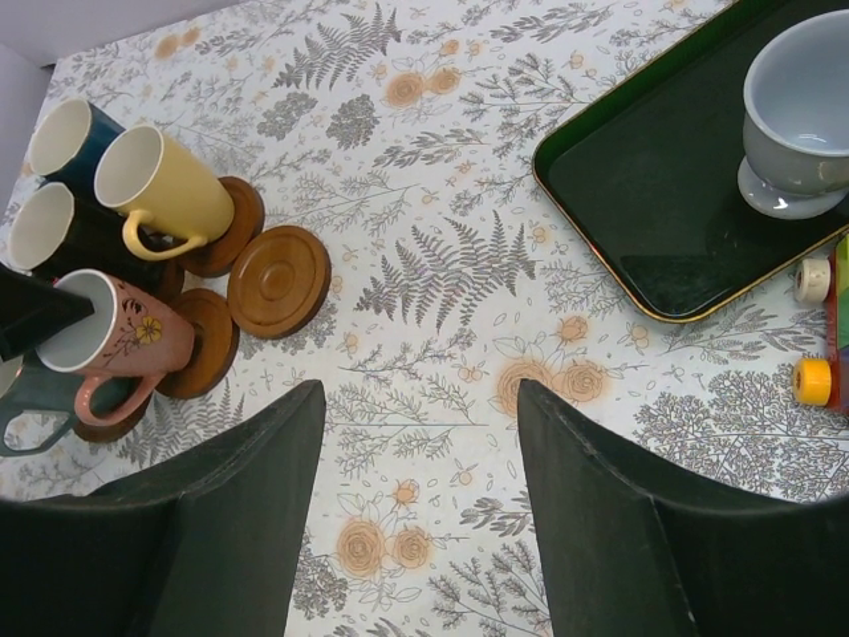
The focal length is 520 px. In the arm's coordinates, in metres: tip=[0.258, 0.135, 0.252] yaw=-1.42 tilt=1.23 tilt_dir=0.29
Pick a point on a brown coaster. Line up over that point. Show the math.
Brown coaster: pixel (279, 285)
Going straight down, the gripper lands at: (555, 456)
Gap right in the picture ~ -0.238 m
Gap up in the picture ~ 0.161 m
Picture right, in the arm's axes = (cos(yaw), sin(yaw)) = (cos(-1.42), sin(-1.42)) = (0.150, -0.989)
Picture up, in the arm's axes = (-sin(yaw), cos(yaw)) = (0.989, 0.150)
Move = gap right * picture right + gap up * picture up = -0.238 * (0.150, -0.989) + 0.161 * (0.989, 0.150) = (0.124, 0.260) m
Goal = tip + move = (0.258, 0.135) + (0.124, 0.260) = (0.382, 0.395) m
Distance to move = sqrt(0.124**2 + 0.260**2) = 0.288 m
Lined up before the move (within 0.02 m)? 0.288 >= 0.02, so no
